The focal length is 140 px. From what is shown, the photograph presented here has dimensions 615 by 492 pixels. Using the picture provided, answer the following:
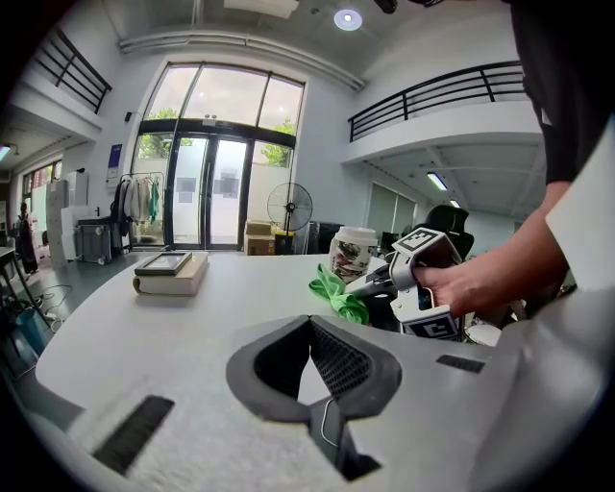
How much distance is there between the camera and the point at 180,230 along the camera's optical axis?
239.0cm

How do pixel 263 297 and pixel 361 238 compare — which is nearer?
pixel 361 238

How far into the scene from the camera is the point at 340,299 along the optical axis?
23.9 cm

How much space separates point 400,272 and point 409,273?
0.042 feet

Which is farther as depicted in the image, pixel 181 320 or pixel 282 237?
pixel 282 237

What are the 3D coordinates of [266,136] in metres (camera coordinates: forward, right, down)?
(2.616, -0.879, -2.315)

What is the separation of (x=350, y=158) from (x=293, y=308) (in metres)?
3.724

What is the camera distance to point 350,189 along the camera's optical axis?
360.0 centimetres

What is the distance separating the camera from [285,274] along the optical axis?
48.9 centimetres

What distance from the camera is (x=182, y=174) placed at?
7.030 ft

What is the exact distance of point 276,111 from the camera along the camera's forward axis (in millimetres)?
2552

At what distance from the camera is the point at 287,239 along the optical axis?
9.348 ft

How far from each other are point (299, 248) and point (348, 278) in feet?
9.483

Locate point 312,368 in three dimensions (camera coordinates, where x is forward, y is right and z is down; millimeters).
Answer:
(171, 7, 177)

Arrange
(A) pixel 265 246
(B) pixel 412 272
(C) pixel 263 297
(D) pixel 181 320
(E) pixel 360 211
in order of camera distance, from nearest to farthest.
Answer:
(B) pixel 412 272
(D) pixel 181 320
(C) pixel 263 297
(A) pixel 265 246
(E) pixel 360 211

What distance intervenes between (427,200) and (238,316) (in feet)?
26.111

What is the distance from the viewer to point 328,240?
2.759 m
